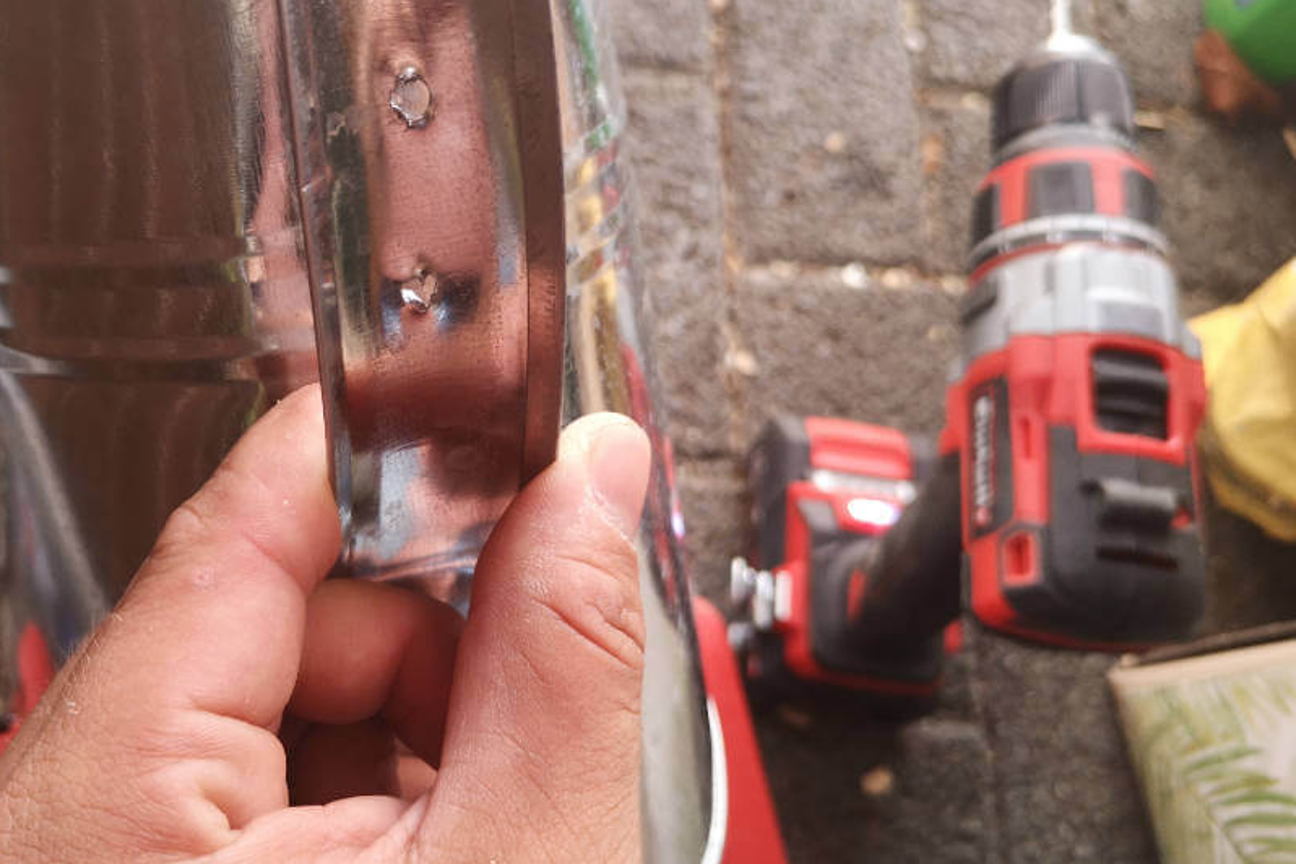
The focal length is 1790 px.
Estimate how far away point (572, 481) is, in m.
0.329
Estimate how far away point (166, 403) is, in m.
0.380
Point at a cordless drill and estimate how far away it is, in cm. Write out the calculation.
Position in the image: (1012, 434)
Opposite edges: (872, 694), (1127, 80)
Size in pixels = √((1127 − 872)² + (694 − 80)²) = 665 px
Real size ≈ 20.0 cm
Depth = focal length × real size / size in pixels = 1790 × 20.0 / 665 = 53.8 cm
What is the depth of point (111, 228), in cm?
36.0
